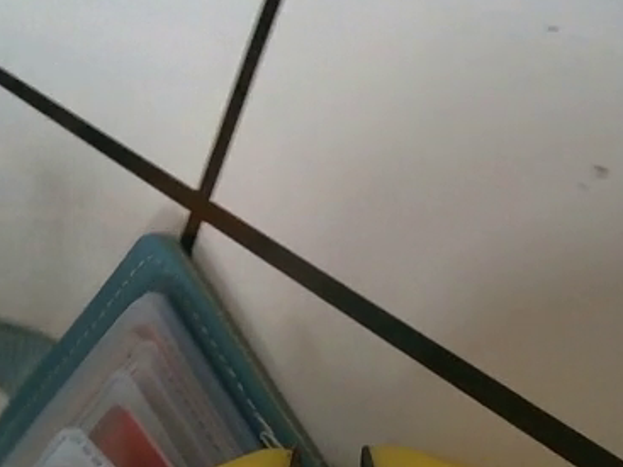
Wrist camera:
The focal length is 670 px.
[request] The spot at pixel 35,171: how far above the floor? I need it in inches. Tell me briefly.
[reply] The spot at pixel 35,171 is 0.0in above the floor.
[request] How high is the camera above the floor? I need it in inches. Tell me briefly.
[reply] The camera is 3.4in above the floor.
